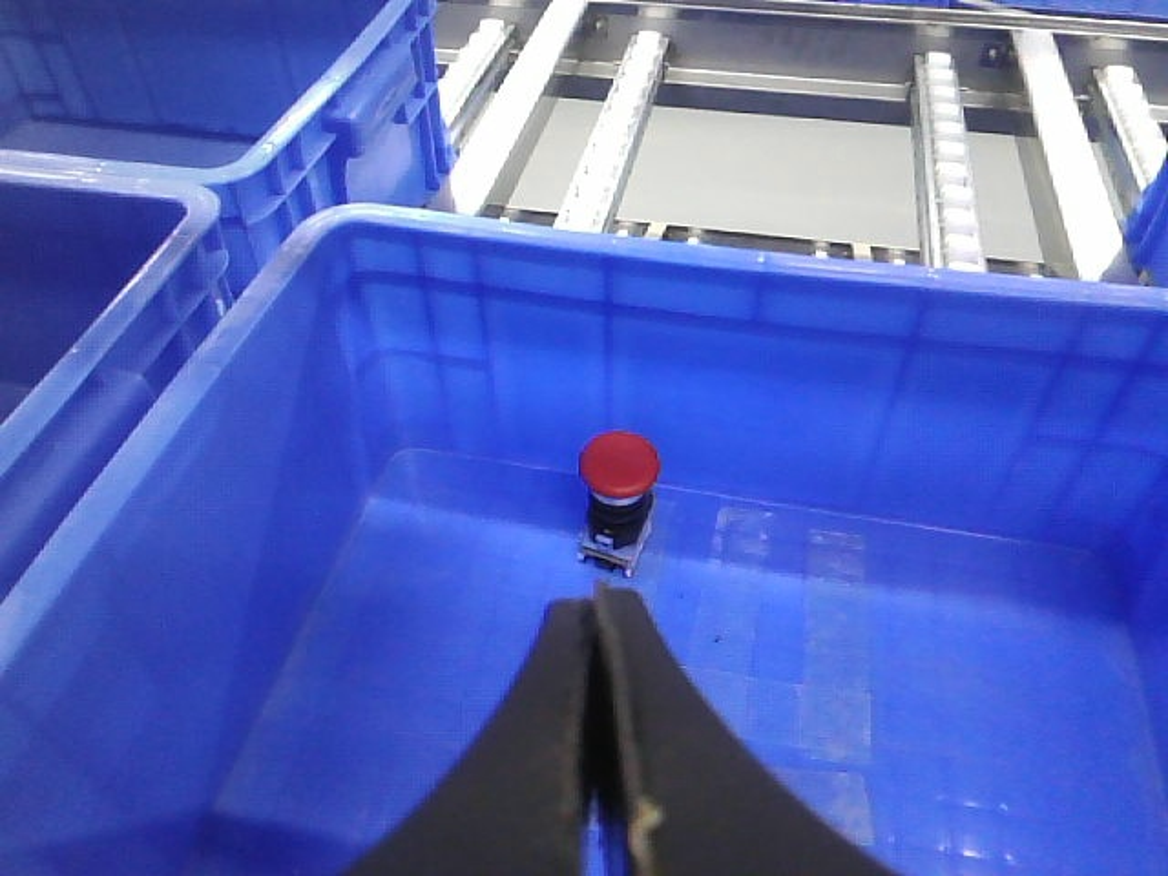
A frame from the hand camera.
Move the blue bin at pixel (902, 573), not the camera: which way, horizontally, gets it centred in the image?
Left
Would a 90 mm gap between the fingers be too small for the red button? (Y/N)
N
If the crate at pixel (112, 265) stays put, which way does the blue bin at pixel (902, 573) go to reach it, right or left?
Left
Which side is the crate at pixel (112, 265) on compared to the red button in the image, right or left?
Left
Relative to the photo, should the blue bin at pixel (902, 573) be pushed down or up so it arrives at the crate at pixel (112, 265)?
Up
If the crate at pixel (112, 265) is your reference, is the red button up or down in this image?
Down
